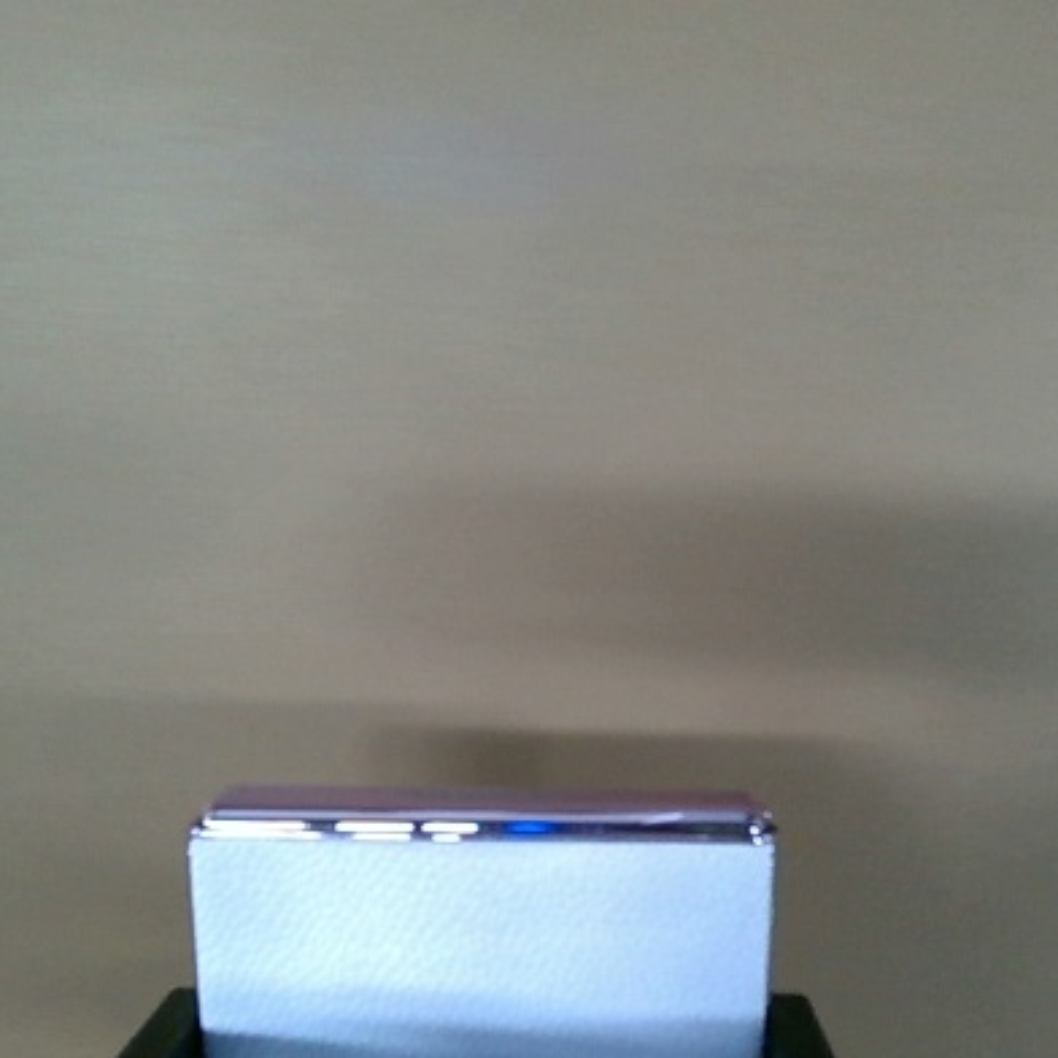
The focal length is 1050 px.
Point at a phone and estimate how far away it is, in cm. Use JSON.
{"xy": [487, 999], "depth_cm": 13.2}
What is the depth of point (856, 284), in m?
0.178
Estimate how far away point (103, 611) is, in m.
0.197
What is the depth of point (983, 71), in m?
0.170
